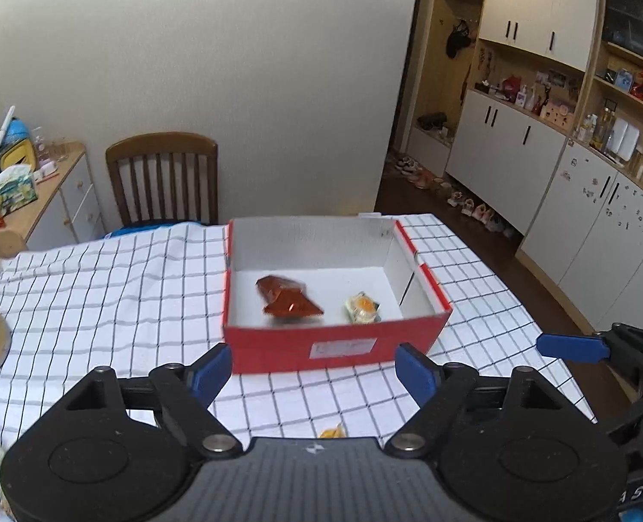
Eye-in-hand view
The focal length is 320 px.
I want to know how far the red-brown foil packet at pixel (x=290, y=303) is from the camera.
The z-distance from the camera to the red-brown foil packet at pixel (x=290, y=303) is 43.4 cm.

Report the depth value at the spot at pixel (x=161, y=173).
From the lens, the spot at pixel (x=161, y=173) is about 107.5 cm away.

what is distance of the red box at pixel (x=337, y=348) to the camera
Measured from the camera, the red box at pixel (x=337, y=348) is 37.4 cm away.

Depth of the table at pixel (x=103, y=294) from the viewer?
The camera's distance to the table at pixel (x=103, y=294) comes out to 44.7 cm.

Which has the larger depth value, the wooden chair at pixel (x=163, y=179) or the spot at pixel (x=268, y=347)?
Checking the wooden chair at pixel (x=163, y=179) against the spot at pixel (x=268, y=347), the farther from the camera turns out to be the wooden chair at pixel (x=163, y=179).

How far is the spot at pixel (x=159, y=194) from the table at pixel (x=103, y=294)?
Between the spot at pixel (x=159, y=194) and the table at pixel (x=103, y=294), the distance is 78.7 cm.

